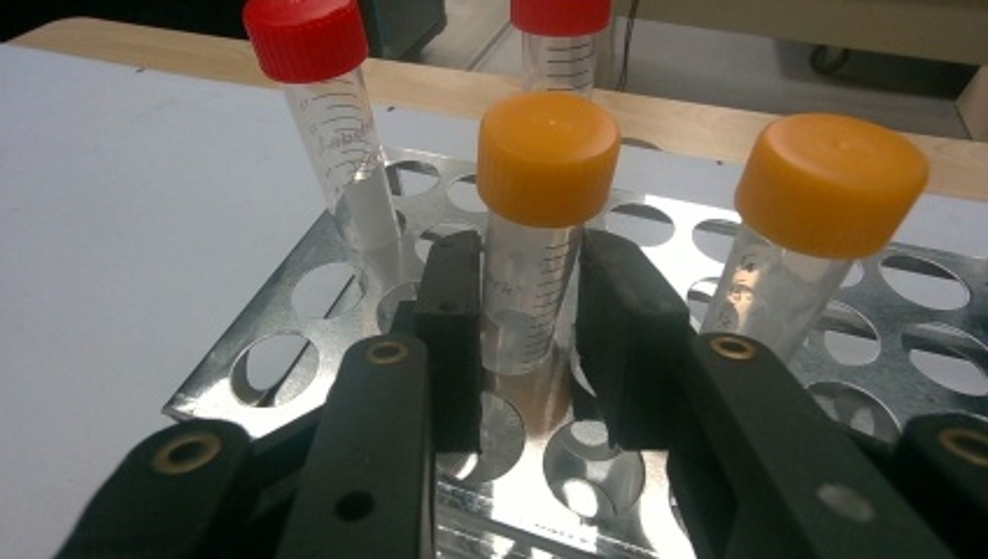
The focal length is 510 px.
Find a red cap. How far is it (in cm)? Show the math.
Position in the image: (306, 31)
Edges: (252, 41), (367, 41)
Size in pixels = 367 - 252 = 115 px
True size ≈ 2.0 cm
Depth = focal length · true size / size in pixels = 510 · 2.0 / 115 = 8.9 cm
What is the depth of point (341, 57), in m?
0.094
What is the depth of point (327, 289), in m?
0.219
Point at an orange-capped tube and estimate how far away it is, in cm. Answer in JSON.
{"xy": [551, 138], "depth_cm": 6.4}
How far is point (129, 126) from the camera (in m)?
0.313
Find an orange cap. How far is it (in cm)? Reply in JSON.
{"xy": [835, 173], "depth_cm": 6.4}
